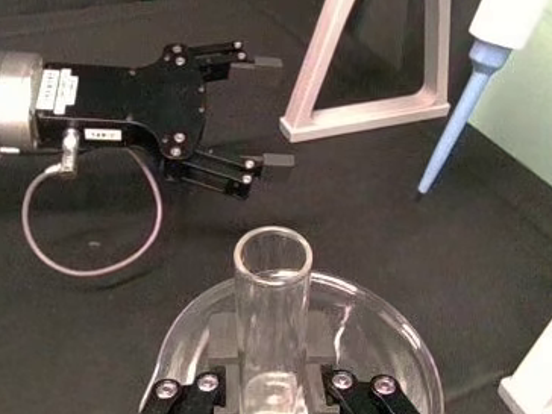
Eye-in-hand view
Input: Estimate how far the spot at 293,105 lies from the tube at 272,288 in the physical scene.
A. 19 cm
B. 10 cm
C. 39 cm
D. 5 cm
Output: C
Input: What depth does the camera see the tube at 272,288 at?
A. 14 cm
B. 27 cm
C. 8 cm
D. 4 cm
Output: A
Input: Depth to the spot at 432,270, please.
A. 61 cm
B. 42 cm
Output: B
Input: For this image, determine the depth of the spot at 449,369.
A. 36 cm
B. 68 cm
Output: A
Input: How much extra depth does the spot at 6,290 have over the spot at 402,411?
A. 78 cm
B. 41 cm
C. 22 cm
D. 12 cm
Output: C
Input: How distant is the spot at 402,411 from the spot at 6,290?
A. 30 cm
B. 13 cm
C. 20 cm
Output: A
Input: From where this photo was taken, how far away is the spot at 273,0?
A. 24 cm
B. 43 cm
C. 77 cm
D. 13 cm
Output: C
